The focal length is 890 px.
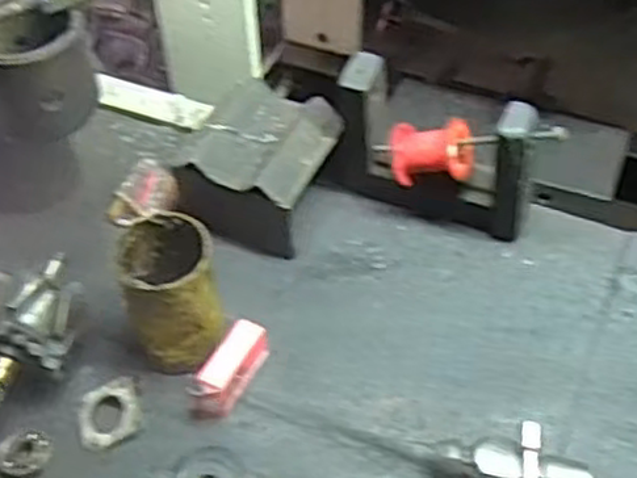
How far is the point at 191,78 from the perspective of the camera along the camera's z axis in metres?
1.074

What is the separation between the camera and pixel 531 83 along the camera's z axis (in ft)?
4.539

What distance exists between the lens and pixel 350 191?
829mm

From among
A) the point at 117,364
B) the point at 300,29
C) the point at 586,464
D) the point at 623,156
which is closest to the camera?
the point at 586,464

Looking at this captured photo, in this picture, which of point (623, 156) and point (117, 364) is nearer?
point (117, 364)

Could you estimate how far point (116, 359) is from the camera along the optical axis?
0.728 meters

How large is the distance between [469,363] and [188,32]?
54.6cm

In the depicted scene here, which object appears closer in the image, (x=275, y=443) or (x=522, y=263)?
(x=275, y=443)

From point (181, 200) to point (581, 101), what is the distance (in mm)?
1788

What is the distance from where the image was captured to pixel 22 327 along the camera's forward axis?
0.666m

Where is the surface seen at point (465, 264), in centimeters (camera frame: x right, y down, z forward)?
(13.0, 2.3, 78.8)

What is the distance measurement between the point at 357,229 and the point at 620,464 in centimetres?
30.0

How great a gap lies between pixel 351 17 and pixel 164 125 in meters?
0.485

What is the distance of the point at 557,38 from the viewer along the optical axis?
238.1 cm

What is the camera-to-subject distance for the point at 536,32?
2.410 m

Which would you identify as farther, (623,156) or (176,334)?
(623,156)

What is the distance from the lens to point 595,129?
43.72 inches

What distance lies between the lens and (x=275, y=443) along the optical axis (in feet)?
2.239

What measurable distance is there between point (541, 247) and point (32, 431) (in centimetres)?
45.8

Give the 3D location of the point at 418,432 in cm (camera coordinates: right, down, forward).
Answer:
(7.6, 14.8, 67.7)

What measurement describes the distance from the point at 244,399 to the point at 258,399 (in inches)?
0.41

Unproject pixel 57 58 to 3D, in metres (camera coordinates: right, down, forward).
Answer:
(-0.192, -0.133, 0.648)

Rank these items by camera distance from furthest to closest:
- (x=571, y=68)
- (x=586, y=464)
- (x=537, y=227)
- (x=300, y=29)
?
1. (x=571, y=68)
2. (x=300, y=29)
3. (x=537, y=227)
4. (x=586, y=464)
